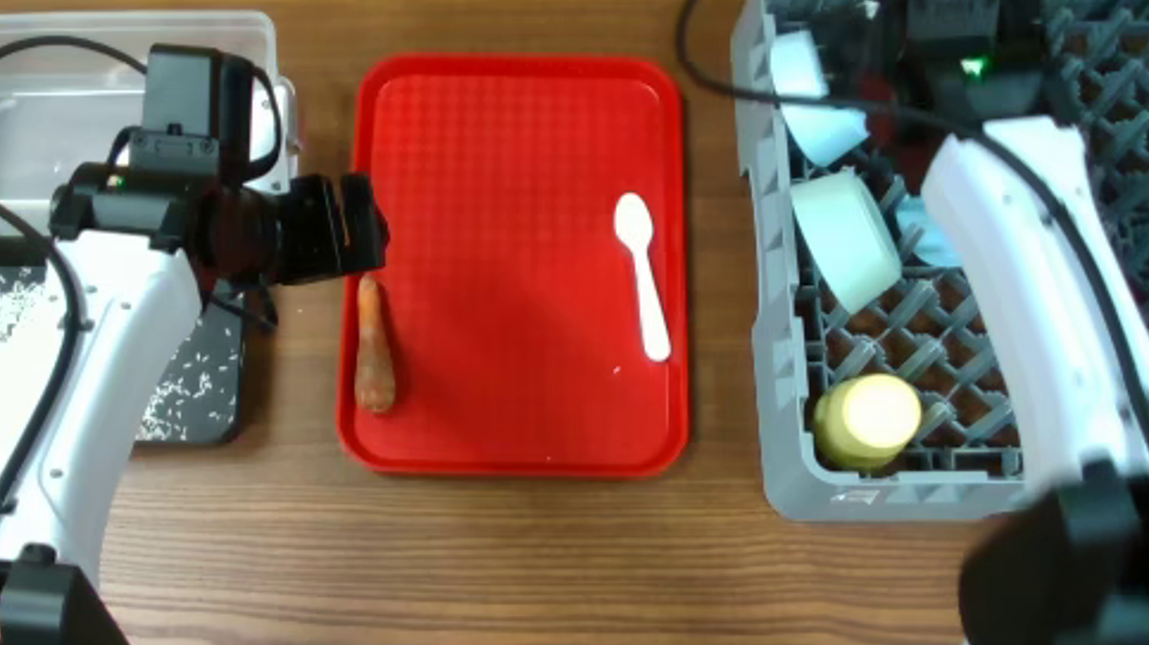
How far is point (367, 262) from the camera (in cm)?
72.6
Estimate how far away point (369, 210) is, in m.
0.722
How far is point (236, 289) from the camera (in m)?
0.731
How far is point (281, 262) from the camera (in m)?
0.701
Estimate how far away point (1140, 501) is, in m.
0.481
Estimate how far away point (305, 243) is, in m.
0.715
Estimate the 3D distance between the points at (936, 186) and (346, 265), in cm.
36.7
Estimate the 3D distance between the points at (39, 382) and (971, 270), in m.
0.437
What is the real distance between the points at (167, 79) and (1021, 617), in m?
0.505
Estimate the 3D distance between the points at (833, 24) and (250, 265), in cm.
40.2
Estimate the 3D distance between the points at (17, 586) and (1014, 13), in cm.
64.9
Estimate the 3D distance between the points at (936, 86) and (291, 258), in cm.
39.8
